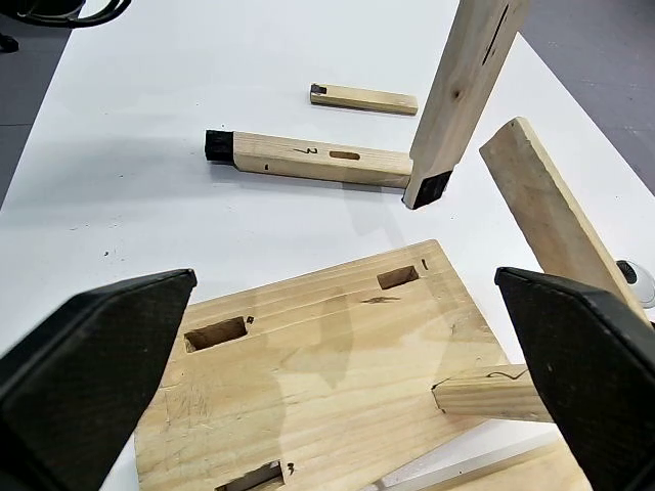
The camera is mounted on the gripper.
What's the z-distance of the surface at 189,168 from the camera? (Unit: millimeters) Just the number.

302

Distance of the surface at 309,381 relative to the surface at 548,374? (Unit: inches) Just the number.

5.9

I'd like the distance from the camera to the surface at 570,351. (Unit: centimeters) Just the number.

6.7

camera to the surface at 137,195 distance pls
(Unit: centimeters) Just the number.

27.7

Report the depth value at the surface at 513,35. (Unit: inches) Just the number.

6.0

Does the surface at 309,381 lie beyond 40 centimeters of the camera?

Nope

